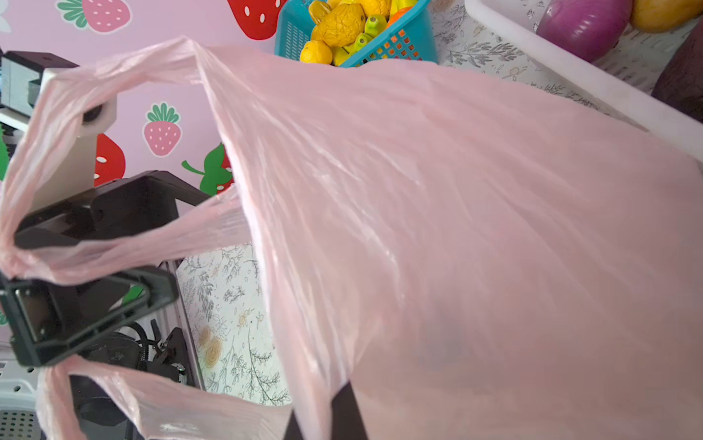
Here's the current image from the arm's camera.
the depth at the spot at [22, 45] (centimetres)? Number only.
44.6
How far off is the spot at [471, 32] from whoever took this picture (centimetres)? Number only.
44.1
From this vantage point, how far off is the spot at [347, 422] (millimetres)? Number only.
73
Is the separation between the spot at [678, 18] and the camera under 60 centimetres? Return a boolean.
true
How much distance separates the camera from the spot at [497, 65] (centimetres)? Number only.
39.1
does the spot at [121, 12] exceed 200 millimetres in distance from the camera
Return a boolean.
true
